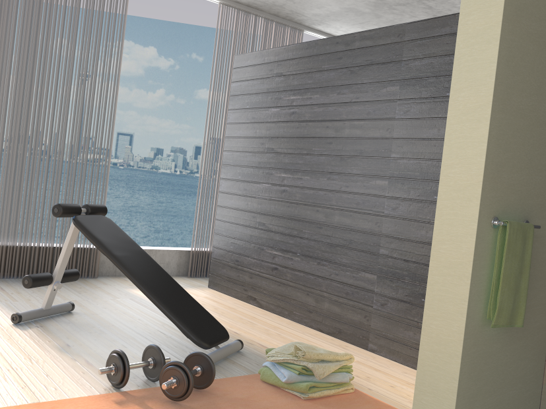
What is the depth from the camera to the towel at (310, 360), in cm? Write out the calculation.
Edges: (266, 349), (344, 366)
Real size parallel to the image plane ≈ 41.4 cm
Apparent size = √((344 - 266)² + (366 - 349)²) = 80 px
Focal length ≈ 590 px
Depth = focal length × real size / apparent size = 590 × 41.4 / 80 = 305.3 cm
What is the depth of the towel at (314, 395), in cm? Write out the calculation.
Edges: (284, 390), (353, 386)
Real size parallel to the image plane ≈ 35.6 cm
Apparent size = √((353 - 284)² + (390 - 386)²) = 69 px
Depth = focal length × real size / apparent size = 590 × 35.6 / 69 = 304.4 cm
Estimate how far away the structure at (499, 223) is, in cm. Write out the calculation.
Edges: (491, 224), (540, 226)
Real size parallel to the image plane ≈ 20.1 cm
Apparent size = √((540 - 491)² + (226 - 224)²) = 49 px
Depth = focal length × real size / apparent size = 590 × 20.1 / 49 = 242.0 cm
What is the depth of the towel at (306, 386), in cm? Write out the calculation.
Edges: (258, 370), (348, 386)
Real size parallel to the image plane ≈ 46.7 cm
Apparent size = √((348 - 258)² + (386 - 370)²) = 91 px
Depth = focal length × real size / apparent size = 590 × 46.7 / 91 = 302.8 cm
